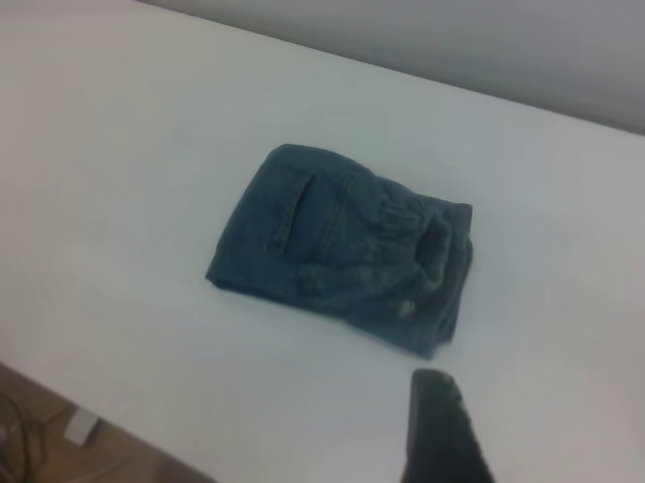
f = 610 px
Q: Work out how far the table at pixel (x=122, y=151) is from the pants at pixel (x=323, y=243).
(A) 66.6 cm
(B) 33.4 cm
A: B
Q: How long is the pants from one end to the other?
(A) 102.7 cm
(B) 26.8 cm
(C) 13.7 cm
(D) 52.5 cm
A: B
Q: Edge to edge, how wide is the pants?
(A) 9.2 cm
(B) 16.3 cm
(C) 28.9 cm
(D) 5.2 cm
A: B
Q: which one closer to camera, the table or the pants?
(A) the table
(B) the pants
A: B
